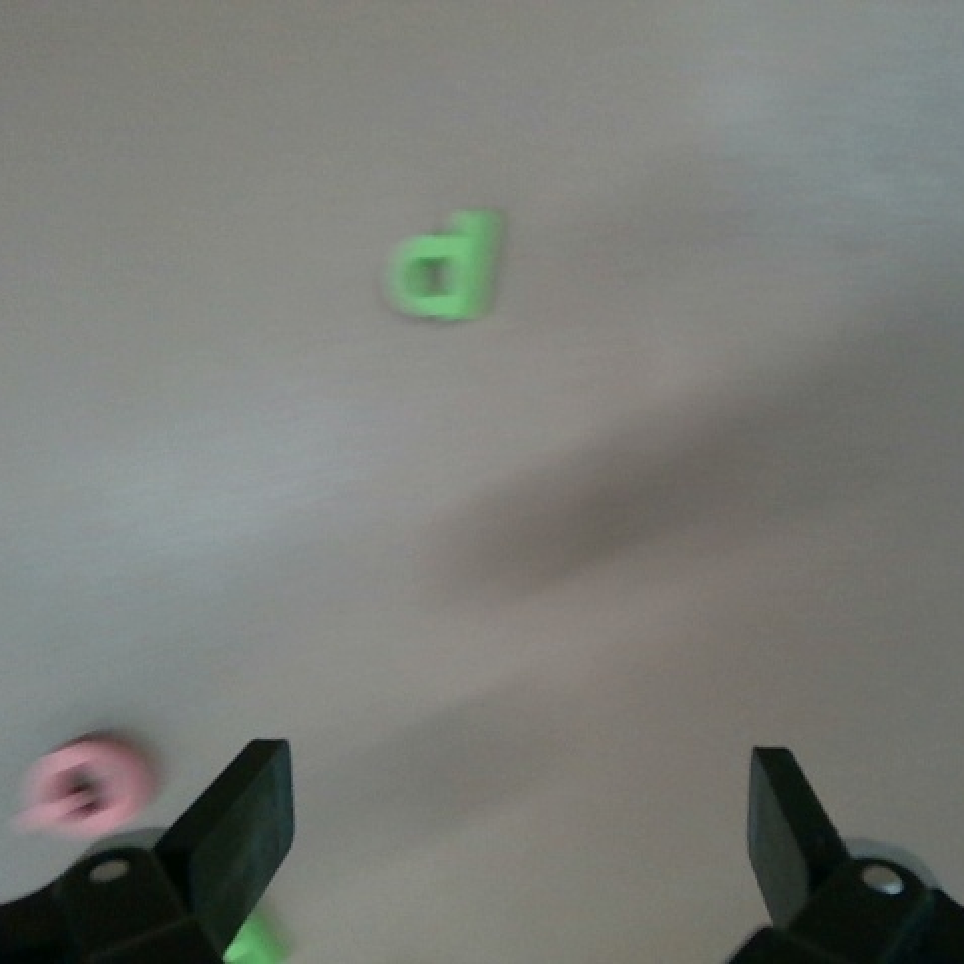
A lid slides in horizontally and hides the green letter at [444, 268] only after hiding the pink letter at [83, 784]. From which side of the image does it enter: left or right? left
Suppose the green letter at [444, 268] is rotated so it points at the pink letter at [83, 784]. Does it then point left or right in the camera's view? left
